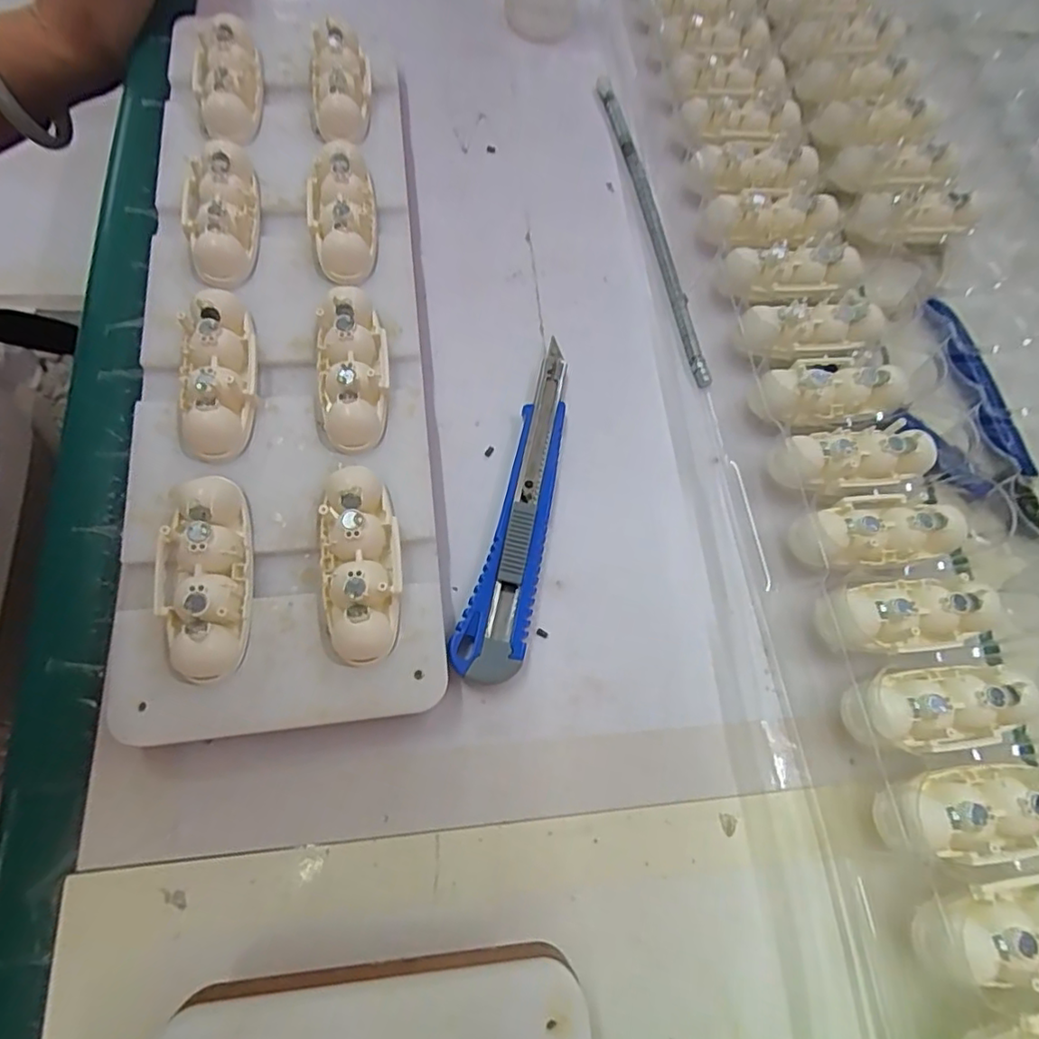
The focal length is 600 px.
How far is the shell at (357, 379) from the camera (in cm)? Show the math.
Opposite edges: (350, 287), (354, 453)
Actual span across the line of sight ≈ 5.9 cm
Span in pixels = √((354 − 350)² + (453 − 287)²) = 166 px
Depth = focal length × actual span / span in pixels = 600 × 5.9 / 166 = 21.3 cm
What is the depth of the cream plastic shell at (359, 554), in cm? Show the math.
Opposite edges: (356, 466), (365, 664)
Actual span across the line of sight ≈ 6.3 cm
Span in pixels = √((365 − 356)² + (664 − 466)²) = 198 px
Depth = focal length × actual span / span in pixels = 600 × 6.3 / 198 = 19.1 cm
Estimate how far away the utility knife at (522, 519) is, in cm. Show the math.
Opposite edges: (562, 353), (460, 677)
Actual span across the line of sight ≈ 12.9 cm
Span in pixels = √((562 − 460)² + (677 − 353)²) = 340 px
Depth = focal length × actual span / span in pixels = 600 × 12.9 / 340 = 22.8 cm
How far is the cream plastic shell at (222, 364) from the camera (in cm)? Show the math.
Opposite edges: (221, 290), (215, 462)
Actual span across the line of sight ≈ 5.9 cm
Span in pixels = √((221 − 215)² + (462 − 290)²) = 172 px
Depth = focal length × actual span / span in pixels = 600 × 5.9 / 172 = 20.6 cm
